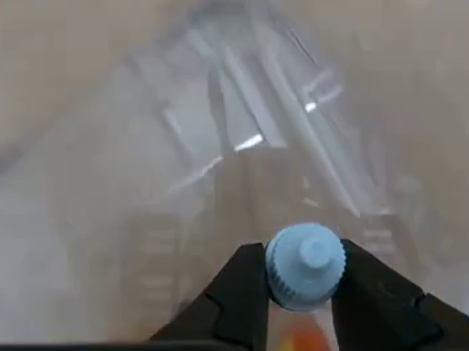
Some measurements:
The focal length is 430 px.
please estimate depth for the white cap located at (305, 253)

85 millimetres.

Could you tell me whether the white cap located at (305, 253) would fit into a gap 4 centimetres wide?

Yes.

